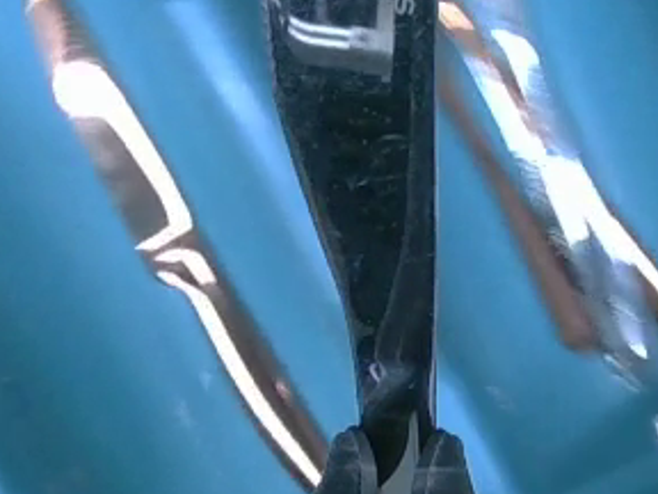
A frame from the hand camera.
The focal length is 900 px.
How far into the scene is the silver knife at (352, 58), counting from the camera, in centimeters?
roughly 11.9 centimeters
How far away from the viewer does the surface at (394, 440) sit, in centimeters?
roughly 13.2 centimeters
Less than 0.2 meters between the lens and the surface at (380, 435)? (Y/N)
Y
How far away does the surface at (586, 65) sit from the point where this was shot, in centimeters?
roughly 26.5 centimeters
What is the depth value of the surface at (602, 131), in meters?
roughly 0.267 meters
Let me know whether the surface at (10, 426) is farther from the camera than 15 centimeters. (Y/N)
Y
